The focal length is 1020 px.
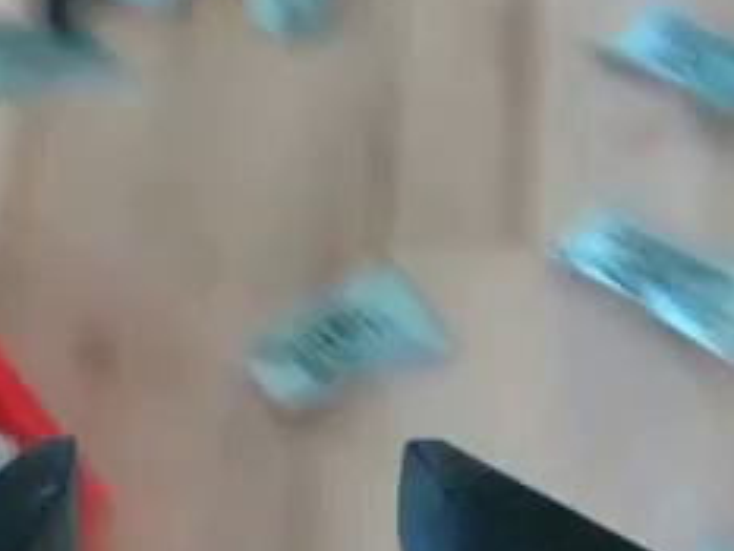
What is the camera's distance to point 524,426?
288mm

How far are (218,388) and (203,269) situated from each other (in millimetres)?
41

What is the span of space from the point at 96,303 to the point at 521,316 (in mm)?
127

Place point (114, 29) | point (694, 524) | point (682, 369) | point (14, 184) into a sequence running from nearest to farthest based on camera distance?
point (694, 524)
point (682, 369)
point (14, 184)
point (114, 29)

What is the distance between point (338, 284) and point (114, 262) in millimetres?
71

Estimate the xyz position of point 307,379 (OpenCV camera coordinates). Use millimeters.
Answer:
(-18, 29, 288)

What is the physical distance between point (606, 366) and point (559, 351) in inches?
0.50

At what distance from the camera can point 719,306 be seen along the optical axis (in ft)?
0.96

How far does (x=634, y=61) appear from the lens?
1.124ft

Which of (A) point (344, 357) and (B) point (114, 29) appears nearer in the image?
(A) point (344, 357)

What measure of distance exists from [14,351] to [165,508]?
0.238ft

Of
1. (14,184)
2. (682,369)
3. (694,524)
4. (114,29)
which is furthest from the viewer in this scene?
(114,29)

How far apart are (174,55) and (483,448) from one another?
0.576ft

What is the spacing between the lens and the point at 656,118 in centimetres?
33.6

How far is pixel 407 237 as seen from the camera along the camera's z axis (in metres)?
0.32

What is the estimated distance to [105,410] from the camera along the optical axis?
0.29m

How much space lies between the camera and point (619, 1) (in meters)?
0.36

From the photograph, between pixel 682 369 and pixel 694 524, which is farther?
pixel 682 369

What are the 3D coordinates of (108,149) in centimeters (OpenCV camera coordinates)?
(-8.8, -4.3, 34.1)

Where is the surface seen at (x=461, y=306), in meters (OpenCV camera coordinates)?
(0.026, 0.009, 0.307)

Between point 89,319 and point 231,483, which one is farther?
point 89,319

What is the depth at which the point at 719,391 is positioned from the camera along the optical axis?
0.957ft

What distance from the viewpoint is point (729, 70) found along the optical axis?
329 millimetres
